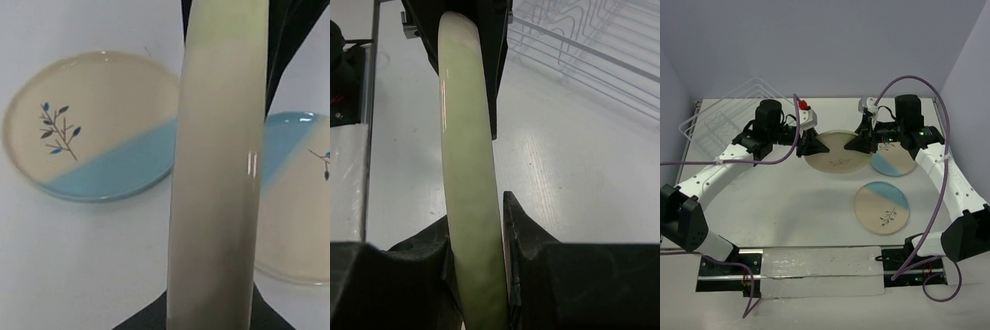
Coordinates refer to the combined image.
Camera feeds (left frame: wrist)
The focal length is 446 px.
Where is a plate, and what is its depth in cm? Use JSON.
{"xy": [217, 175], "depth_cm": 7.6}
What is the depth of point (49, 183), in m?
0.451
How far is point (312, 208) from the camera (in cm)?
46.0
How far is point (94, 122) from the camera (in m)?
0.492
